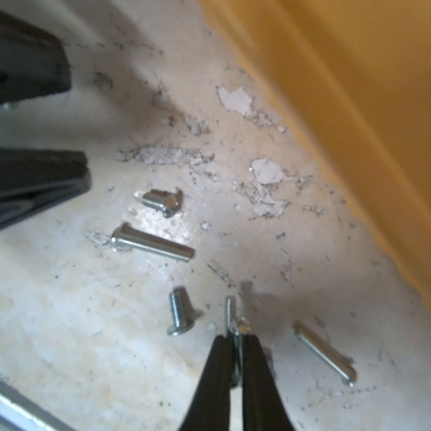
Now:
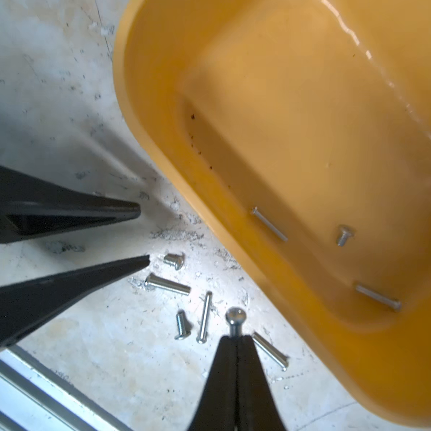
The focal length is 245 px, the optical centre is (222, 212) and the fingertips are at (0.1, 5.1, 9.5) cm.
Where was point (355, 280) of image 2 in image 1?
out of view
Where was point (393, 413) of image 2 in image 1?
out of view
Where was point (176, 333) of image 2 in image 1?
[170, 323]
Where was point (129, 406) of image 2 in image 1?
[103, 421]
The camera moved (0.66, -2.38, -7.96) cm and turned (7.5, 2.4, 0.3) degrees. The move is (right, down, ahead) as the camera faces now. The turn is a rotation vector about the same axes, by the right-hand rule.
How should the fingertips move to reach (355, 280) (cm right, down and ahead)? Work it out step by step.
Same point in image 1: out of view, so can't triangulate
Depth by eye ≈ 17.8 cm
Right of the camera ≈ 9.7 cm
Down from the camera ≈ 4.6 cm
Offset = (right, down, depth) - fingertips = (9.7, 4.6, 17.8) - (0.1, 5.1, 9.5) = (9.6, -0.5, 8.3) cm
Is that point where the fingertips would close? no
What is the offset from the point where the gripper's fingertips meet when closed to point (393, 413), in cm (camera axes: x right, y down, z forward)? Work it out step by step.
Same point in image 1: out of view, so can't triangulate
Depth by eye ≈ 12.1 cm
Right of the camera ≈ 8.4 cm
Down from the camera ≈ 9.3 cm
Offset = (right, down, depth) - fingertips = (8.4, 9.3, 12.1) - (0.1, 5.1, 9.5) = (8.3, 4.2, 2.6) cm
Is that point where the fingertips would close? no
